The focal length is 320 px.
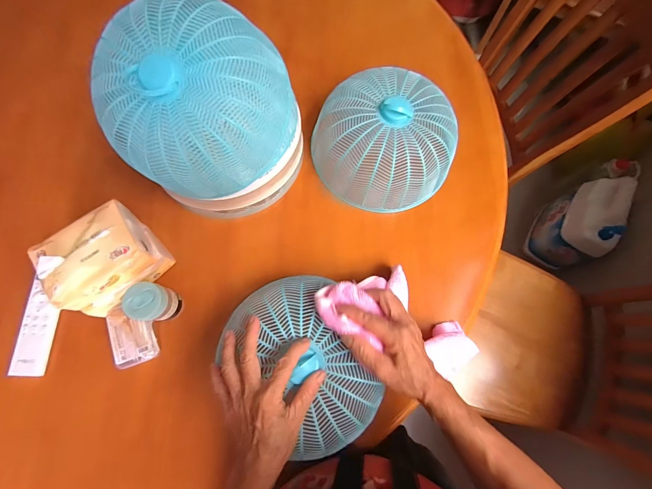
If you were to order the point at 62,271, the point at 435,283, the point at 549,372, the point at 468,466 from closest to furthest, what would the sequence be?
the point at 468,466 < the point at 62,271 < the point at 435,283 < the point at 549,372

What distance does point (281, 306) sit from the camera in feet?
1.29

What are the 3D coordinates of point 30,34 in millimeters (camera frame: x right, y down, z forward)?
(-562, -399, 607)

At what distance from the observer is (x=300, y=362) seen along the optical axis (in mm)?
358

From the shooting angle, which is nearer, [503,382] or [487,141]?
[487,141]

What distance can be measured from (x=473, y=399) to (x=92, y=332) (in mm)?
774

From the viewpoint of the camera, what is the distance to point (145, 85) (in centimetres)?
33.8

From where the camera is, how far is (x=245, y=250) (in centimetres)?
50.0

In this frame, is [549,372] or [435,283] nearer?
[435,283]

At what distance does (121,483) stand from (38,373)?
0.19 metres

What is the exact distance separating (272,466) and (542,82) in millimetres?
969

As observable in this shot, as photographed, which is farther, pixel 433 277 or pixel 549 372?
pixel 549 372

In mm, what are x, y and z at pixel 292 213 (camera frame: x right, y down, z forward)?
(-56, -51, 528)

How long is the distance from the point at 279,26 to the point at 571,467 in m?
1.52

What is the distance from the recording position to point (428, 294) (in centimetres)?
50.4

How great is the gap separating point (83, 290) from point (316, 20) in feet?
1.99

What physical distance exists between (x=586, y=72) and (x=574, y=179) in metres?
0.56

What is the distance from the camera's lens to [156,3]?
341 mm

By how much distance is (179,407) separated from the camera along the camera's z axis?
453mm

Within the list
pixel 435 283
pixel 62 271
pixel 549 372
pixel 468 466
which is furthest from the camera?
pixel 549 372

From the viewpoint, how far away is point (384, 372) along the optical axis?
338 mm

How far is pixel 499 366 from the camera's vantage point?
29.78 inches

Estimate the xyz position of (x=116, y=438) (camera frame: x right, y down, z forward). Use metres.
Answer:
(-0.281, 0.260, 0.429)
